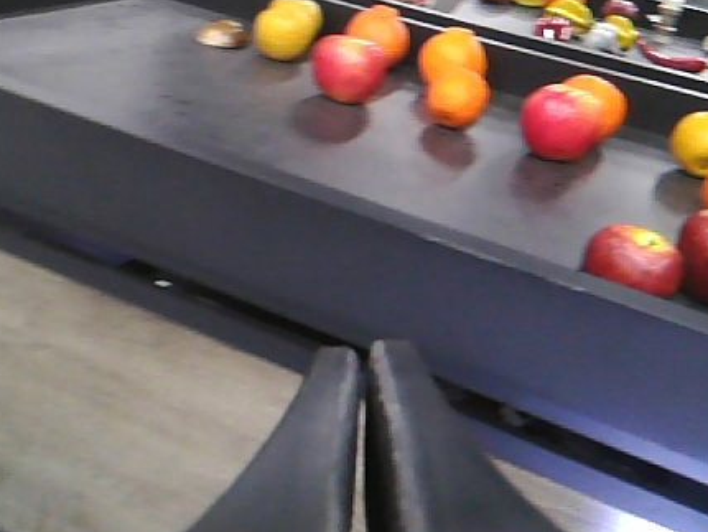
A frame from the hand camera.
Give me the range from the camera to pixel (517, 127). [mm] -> about 1106 mm
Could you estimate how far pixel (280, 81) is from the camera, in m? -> about 1.104 m
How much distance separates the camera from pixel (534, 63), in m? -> about 1.216 m
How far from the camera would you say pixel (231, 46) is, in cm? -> about 121.3 cm
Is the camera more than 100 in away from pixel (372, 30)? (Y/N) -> N
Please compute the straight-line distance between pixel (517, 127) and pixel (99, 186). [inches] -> about 23.9 in
